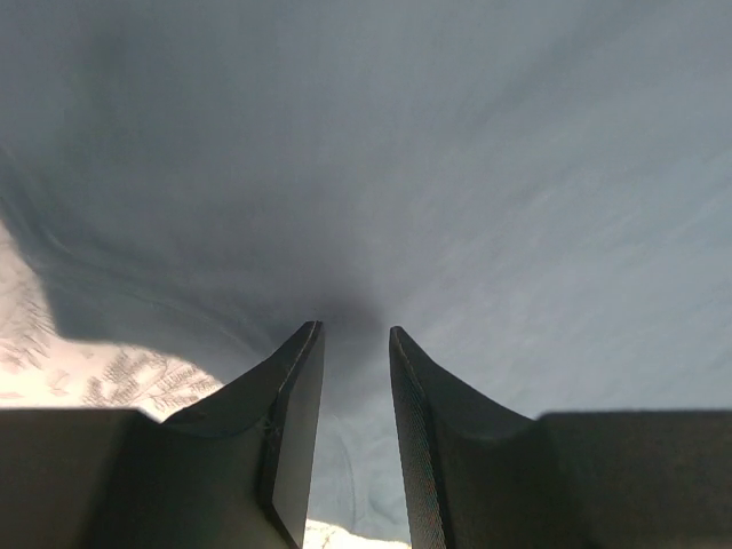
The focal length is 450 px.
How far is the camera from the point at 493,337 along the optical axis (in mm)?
189

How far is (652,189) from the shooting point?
0.163 metres

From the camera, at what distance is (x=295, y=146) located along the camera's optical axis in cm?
12.8

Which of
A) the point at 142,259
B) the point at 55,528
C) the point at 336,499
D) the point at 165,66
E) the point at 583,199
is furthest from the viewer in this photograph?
the point at 336,499

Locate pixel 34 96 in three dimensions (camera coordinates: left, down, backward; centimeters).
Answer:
(7.9, -4.5, -10.9)

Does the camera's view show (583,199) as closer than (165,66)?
No

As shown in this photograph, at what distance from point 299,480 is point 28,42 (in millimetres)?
117

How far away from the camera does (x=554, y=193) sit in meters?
0.155

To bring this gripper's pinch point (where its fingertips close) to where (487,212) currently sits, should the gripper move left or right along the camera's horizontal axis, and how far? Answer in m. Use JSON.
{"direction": "right", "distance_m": 0.046}

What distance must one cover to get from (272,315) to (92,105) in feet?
0.271

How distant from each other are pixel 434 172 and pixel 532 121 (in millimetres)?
34

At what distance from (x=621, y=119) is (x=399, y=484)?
0.643ft

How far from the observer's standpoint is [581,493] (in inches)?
1.15

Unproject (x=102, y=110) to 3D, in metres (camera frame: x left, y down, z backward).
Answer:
(0.065, -0.043, -0.113)

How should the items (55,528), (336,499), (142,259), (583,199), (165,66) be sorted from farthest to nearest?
(336,499), (583,199), (142,259), (165,66), (55,528)

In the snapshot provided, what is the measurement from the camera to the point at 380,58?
120 millimetres

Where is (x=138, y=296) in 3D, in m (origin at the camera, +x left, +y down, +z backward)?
(0.071, 0.006, -0.145)

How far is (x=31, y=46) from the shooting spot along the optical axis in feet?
0.338

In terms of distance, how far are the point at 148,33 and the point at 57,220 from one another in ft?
0.191

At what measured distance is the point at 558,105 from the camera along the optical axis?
13.8cm

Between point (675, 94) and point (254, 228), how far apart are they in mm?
142

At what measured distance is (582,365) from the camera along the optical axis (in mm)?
212

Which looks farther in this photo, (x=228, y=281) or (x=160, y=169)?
(x=228, y=281)

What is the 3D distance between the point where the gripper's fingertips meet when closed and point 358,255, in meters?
0.026

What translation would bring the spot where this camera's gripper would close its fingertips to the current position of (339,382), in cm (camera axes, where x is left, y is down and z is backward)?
(0.6, 2.5, -3.6)

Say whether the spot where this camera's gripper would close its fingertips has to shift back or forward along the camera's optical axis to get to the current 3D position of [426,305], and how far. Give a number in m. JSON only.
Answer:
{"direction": "forward", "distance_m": 0.022}

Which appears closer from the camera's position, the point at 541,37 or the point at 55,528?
the point at 55,528
